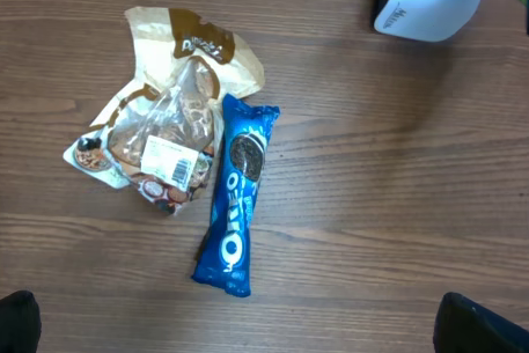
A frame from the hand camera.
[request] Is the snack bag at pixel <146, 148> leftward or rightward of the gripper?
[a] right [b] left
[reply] b
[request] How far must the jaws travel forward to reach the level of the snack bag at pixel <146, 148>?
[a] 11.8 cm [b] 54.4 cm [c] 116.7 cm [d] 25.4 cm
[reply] d
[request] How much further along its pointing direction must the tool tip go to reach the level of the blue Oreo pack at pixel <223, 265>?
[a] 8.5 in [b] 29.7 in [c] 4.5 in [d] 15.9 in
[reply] a
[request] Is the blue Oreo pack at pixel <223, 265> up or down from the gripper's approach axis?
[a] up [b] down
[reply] b
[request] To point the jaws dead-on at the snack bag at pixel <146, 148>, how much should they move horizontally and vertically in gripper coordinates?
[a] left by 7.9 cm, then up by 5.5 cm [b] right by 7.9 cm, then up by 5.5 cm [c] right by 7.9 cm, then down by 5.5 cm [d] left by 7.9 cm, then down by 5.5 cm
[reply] d
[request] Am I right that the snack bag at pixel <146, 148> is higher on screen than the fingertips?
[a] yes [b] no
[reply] a
